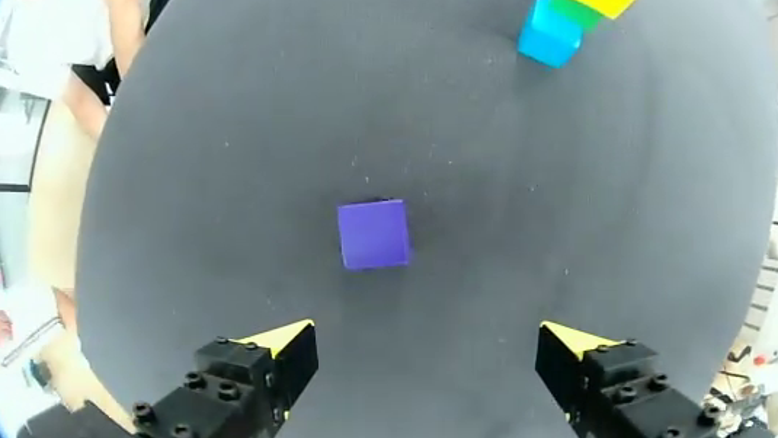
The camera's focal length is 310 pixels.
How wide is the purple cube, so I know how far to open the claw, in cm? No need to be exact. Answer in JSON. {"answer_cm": 3}
